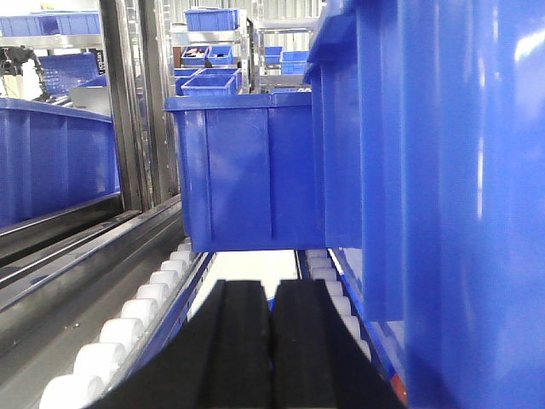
Between the pale rollers seen at (128, 333) and the blue bin seen at (460, 213), the one closer to the camera is the blue bin.
Comparing the point at (465, 382) and the point at (106, 261), the more distant object is the point at (106, 261).
The z-distance from the camera to the point at (489, 302) is 4.9 inches.
Relative to the camera, the point at (409, 316) sits at a depth of 6.9 inches.
